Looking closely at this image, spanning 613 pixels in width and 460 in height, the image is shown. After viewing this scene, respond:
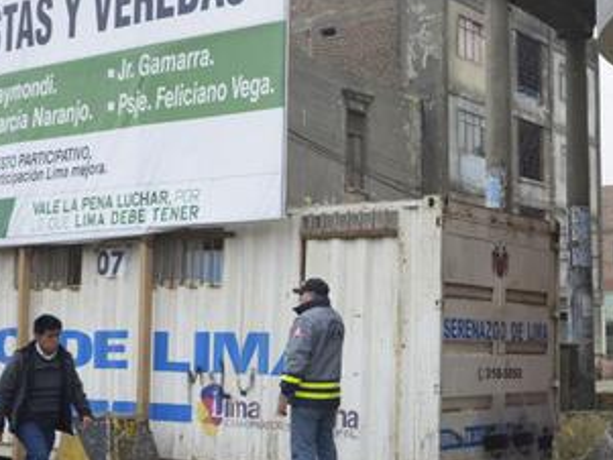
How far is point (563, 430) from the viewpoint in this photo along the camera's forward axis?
807cm

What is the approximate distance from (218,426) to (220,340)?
0.76 m

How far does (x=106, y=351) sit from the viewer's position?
34.4ft

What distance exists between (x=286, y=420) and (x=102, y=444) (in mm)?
1555

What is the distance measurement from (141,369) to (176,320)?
55cm

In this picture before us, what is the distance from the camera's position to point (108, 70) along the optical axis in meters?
10.6

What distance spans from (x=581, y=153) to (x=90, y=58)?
5.57 meters

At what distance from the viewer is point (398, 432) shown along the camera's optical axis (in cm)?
858

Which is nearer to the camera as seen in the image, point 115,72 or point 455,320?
point 455,320

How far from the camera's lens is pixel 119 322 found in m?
10.5

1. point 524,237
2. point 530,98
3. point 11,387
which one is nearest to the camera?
point 11,387

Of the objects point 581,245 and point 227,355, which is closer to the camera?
point 227,355

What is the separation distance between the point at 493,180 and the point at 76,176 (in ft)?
14.0

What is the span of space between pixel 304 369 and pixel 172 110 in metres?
3.40

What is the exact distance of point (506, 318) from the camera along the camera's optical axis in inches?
368

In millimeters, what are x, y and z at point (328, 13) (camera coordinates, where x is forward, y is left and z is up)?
(34222, -719, 6887)

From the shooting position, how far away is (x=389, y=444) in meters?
8.61

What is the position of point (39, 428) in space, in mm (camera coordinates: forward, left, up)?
(8087, 1973, -1474)

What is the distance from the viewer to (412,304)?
866 centimetres

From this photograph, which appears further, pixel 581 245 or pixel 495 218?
pixel 581 245

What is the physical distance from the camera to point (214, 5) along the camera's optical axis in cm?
974

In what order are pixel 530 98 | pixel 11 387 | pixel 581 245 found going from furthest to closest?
pixel 530 98 → pixel 581 245 → pixel 11 387

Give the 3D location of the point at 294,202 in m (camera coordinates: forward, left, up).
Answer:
(27.62, 0.31, 0.70)
